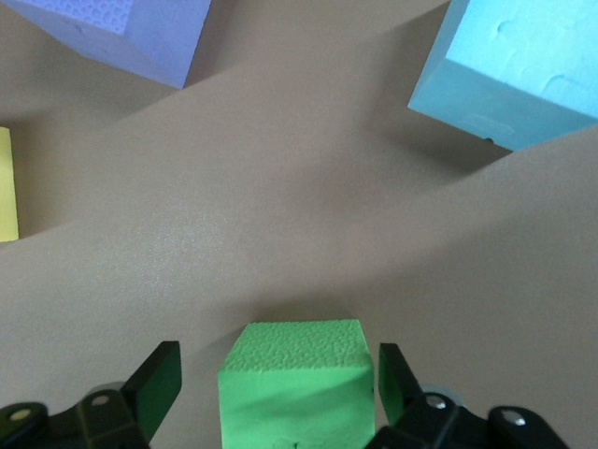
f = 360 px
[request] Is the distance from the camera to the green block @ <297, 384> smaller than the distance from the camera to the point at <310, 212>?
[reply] Yes.
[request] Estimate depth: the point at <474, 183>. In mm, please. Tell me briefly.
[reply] Looks like 188 millimetres.
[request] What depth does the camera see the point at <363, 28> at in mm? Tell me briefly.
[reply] 188 millimetres or so.
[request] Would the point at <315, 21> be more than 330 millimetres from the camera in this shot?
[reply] No.
